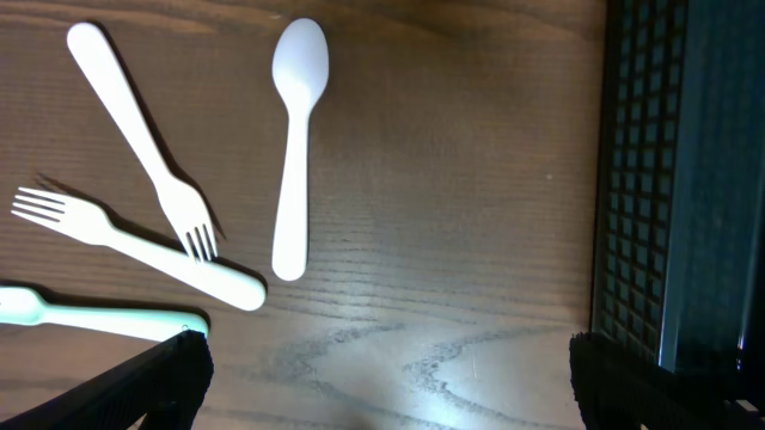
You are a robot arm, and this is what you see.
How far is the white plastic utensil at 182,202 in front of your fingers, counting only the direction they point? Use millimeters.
150 millimeters from the fingertips.
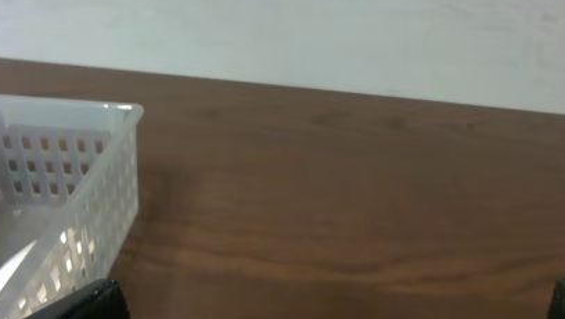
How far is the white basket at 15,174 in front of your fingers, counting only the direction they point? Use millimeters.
231 millimeters from the fingertips.
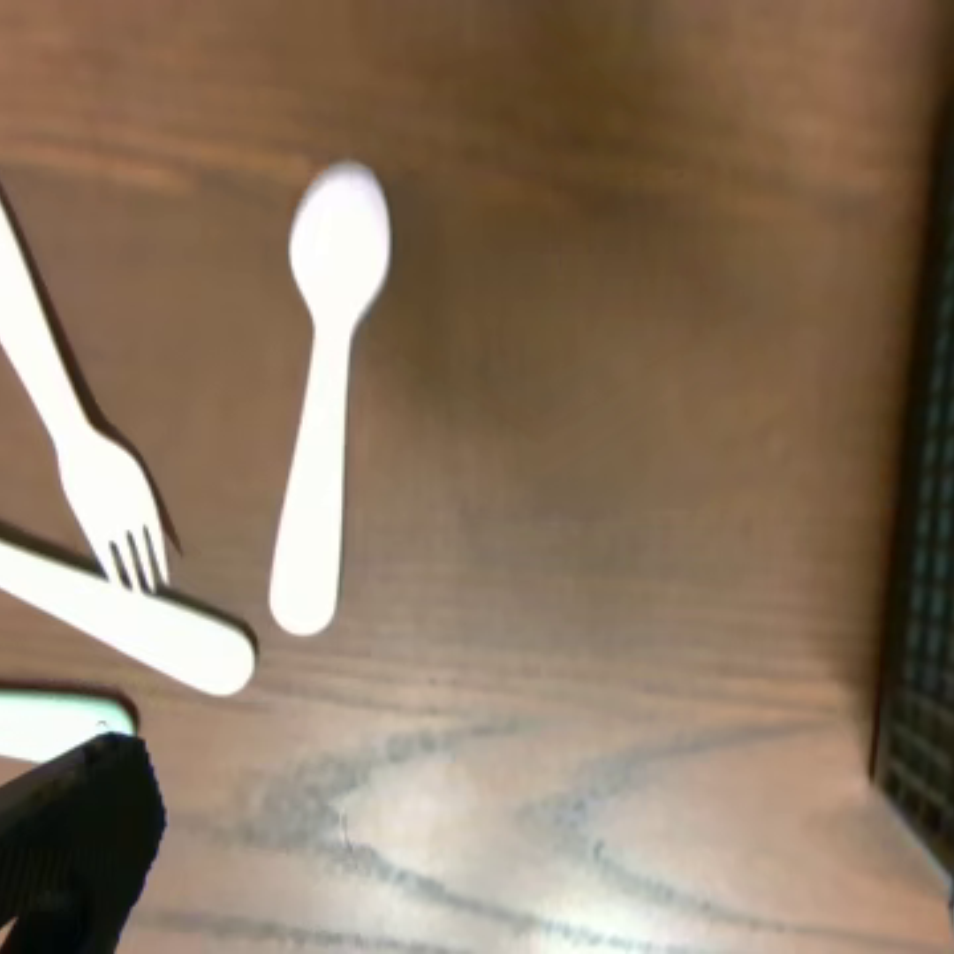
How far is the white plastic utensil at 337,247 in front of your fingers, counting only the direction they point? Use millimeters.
226 millimeters from the fingertips.
